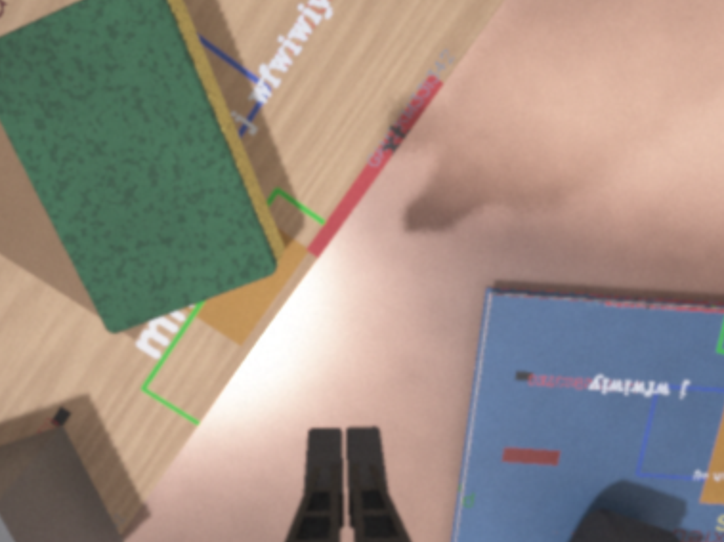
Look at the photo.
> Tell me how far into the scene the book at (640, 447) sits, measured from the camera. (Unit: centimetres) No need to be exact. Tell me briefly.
Close to 28 cm.
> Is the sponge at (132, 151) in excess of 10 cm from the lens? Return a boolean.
true
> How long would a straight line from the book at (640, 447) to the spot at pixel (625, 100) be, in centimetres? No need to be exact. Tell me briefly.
Approximately 13 cm.
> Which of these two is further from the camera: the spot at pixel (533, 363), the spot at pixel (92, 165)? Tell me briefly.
Looks like the spot at pixel (533, 363).
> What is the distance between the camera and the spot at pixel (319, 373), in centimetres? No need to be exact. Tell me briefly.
28 cm or so.
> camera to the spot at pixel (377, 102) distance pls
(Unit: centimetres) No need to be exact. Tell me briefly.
Roughly 26 cm from the viewpoint.
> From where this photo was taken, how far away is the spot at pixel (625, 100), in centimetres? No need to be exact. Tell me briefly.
The camera is 26 cm from the spot at pixel (625, 100).
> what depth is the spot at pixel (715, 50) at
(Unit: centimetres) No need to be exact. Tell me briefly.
Estimated at 26 cm.
